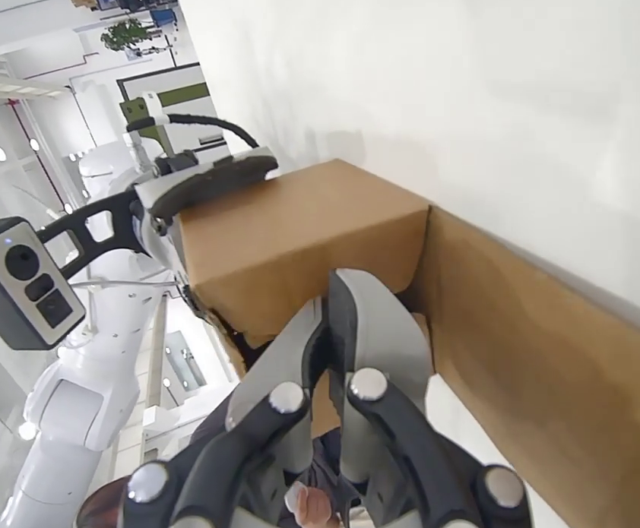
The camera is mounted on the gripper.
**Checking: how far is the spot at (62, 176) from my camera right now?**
6235 millimetres

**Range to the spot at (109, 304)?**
358 millimetres

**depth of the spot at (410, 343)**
95 millimetres

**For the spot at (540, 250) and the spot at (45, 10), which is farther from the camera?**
the spot at (45, 10)

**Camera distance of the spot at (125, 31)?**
4657 millimetres

